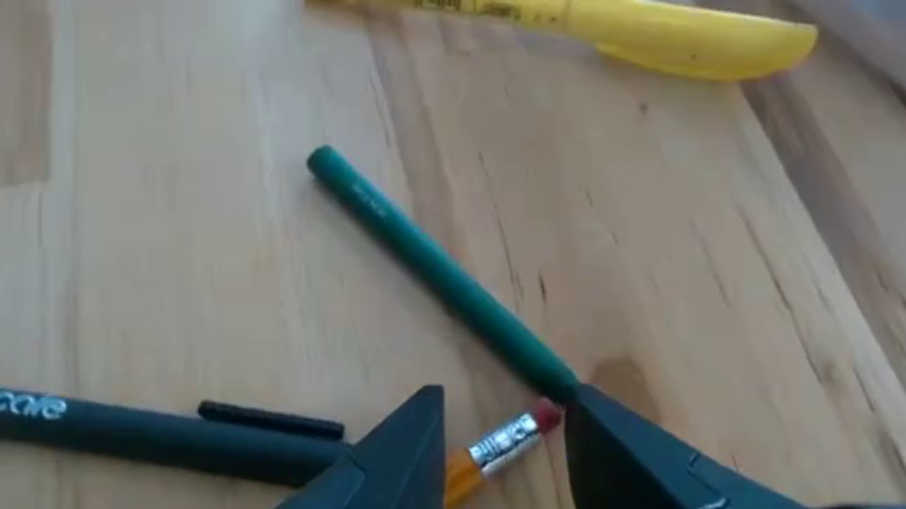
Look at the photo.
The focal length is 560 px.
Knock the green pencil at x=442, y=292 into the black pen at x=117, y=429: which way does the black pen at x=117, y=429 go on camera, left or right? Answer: left
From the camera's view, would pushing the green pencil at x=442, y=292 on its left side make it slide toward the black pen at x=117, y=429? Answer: no
